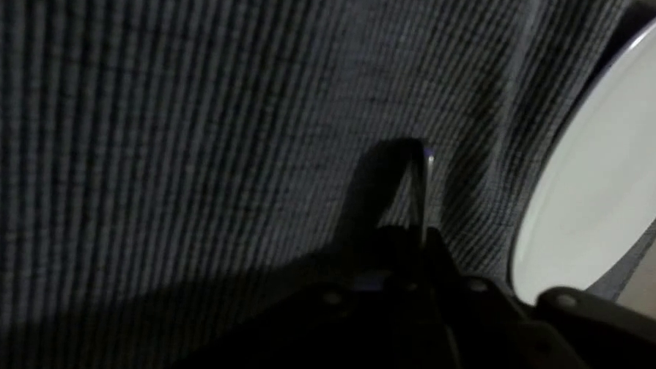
Which is the closer of the two, the spot at pixel column 513, row 161 or the spot at pixel column 602, row 194? Answer in JSON.
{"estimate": "spot at pixel column 513, row 161"}

I need to know which is nearer the camera, the ribbed mat seen at column 142, row 120 or the spot at pixel column 646, row 117. Answer in JSON.
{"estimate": "ribbed mat seen at column 142, row 120"}

which is nearer, the spot at pixel column 17, row 312 or the spot at pixel column 577, row 59
Answer in JSON.
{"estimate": "spot at pixel column 17, row 312"}

If you measured from the camera, would the spot at pixel column 504, row 68 or the spot at pixel column 311, row 125 be closer? Answer in JSON.
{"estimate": "spot at pixel column 311, row 125"}

The ribbed mat seen at column 142, row 120 from the spot at pixel column 513, row 161, distance in centimeters? Answer in JSON.
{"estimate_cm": 12.0}

